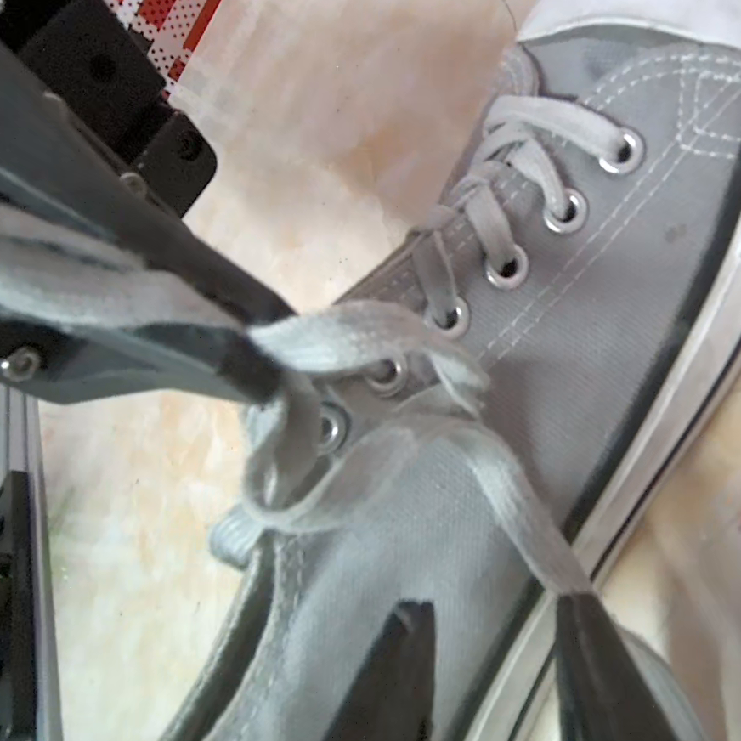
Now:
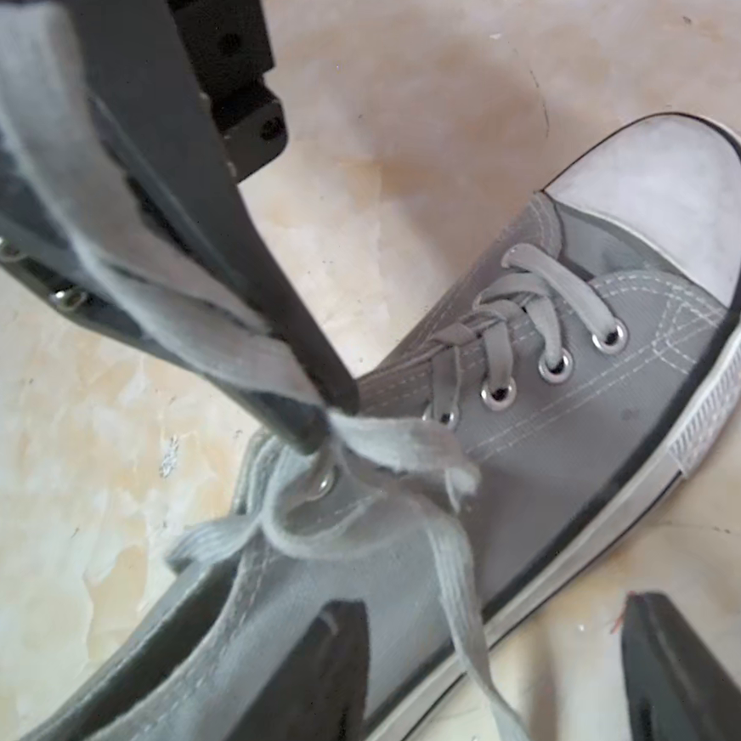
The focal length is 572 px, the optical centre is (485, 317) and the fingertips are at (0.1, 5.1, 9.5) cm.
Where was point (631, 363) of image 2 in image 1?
[657, 172]
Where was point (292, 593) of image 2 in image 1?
[339, 558]
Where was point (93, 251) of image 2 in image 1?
out of view
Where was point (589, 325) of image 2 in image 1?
[591, 149]
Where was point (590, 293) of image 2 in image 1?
[580, 112]
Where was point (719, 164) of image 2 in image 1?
out of view
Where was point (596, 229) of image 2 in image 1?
[571, 42]
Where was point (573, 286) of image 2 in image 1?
[558, 113]
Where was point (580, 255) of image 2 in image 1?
[563, 82]
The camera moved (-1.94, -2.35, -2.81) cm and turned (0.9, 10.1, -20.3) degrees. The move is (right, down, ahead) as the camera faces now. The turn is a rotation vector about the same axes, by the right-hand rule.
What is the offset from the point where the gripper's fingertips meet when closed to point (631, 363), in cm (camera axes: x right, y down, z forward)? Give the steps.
Same point in image 1: (657, 172)
Lens distortion: small, but non-square pixels can throw off triangulation
Estimated depth ~ 14.8 cm
Right of the camera = (x - centre x) * depth / focal length = (631 - 485) * 14.8 / 572 = 3.8 cm
Down from the camera = (y - centre y) * depth / focal length = (363 - 317) * 14.8 / 572 = 1.2 cm
Offset = (right, down, depth) - fingertips = (3.8, 1.2, 14.8) - (0.1, 5.1, 9.5) = (3.7, -3.9, 5.3) cm
Between the fingers? no
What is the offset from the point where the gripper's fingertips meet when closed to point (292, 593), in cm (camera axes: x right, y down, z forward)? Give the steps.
Same point in image 1: (339, 558)
Lens distortion: small
Corrected for the turn = (339, 558) rotated by (-0.9, -10.1, 20.3) degrees = (141, 498)
Disparity in x = 141 - 292 = -151 px
Pixels from centre = 141 - 485 = -344 px
Depth = (focal length * move right - pixels from centre * move ahead) / disparity = (572 * (-1.94) - (-344) * (-2.81)) / (-151) = (-1109.68 - 966.64) / (-151) = -2076.32 / (-151) = 13.8 cm
Right of the camera ~ -4.7 cm
Down from the camera ~ 6.2 cm
Offset = (right, down, depth) - fingertips = (-4.7, 6.2, 13.8) - (0.1, 5.1, 9.5) = (-4.8, 1.1, 4.3) cm
Between the fingers? no
